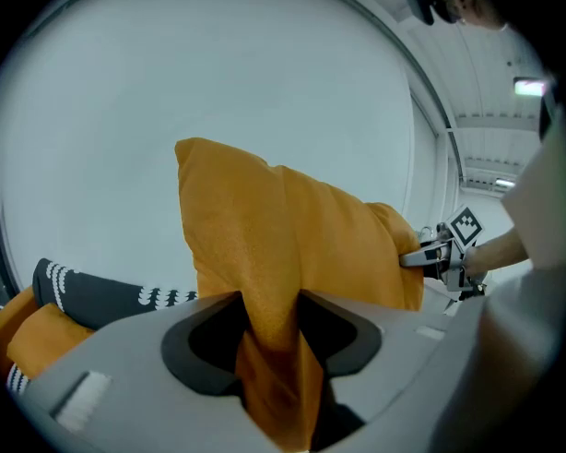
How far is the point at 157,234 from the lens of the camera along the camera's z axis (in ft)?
1.085

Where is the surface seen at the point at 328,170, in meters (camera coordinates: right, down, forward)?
(0.175, -0.215, 0.500)

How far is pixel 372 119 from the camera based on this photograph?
53.5 centimetres

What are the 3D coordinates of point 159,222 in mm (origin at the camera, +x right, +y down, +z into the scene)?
(-363, -11, 329)

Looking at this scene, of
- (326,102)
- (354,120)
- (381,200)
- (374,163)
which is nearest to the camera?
(326,102)

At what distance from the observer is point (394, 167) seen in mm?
667

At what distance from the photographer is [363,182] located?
1.922ft

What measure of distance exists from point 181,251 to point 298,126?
56.2cm

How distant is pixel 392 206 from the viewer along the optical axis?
730mm

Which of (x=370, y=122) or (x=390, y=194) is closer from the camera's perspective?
(x=370, y=122)

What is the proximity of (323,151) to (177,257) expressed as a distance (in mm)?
622

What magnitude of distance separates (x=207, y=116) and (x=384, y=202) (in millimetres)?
898

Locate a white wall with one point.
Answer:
[214,76]

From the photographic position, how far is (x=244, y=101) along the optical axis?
0.336m

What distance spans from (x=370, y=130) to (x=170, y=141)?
0.816 meters

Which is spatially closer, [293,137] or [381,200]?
[293,137]

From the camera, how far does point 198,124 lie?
30.8 cm

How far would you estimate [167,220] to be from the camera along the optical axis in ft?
1.105
